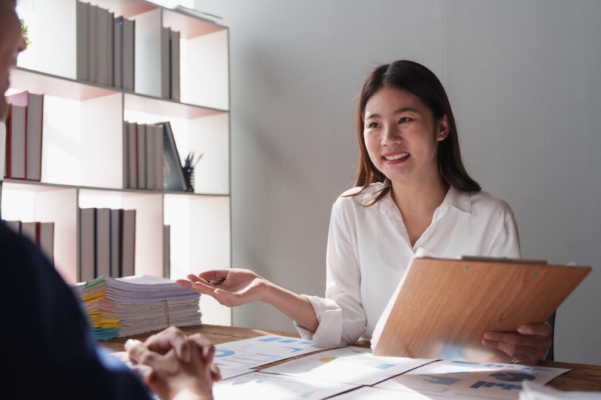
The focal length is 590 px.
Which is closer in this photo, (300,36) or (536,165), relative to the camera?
(536,165)

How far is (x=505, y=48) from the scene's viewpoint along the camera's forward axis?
260cm

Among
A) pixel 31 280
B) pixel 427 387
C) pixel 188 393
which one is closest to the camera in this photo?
pixel 31 280

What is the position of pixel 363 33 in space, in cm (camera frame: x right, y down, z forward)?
(32, -86, 303)

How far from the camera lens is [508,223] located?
1.68 m

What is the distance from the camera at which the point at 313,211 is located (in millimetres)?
3182

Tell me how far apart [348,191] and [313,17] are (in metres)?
1.59

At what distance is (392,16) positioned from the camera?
116 inches

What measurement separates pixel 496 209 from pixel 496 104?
1068 millimetres

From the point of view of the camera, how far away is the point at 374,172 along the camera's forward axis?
77.3 inches

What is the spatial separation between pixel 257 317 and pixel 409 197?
1.79 metres

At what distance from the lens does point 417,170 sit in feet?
5.86

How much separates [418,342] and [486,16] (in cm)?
199

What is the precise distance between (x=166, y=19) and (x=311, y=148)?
1.05 m

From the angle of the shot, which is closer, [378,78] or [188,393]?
[188,393]

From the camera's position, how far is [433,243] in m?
1.74

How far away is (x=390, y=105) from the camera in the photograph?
5.83 feet

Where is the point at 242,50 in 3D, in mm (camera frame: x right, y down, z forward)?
(-348, -902, 3535)

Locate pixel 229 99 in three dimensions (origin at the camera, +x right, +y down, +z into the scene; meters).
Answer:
(-0.41, -0.58, 3.40)

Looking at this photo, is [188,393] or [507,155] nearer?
[188,393]

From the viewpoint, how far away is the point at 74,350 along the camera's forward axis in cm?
43

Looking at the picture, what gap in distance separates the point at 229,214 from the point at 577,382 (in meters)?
2.48

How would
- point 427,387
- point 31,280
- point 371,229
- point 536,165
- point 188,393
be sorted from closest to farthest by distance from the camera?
point 31,280 → point 188,393 → point 427,387 → point 371,229 → point 536,165
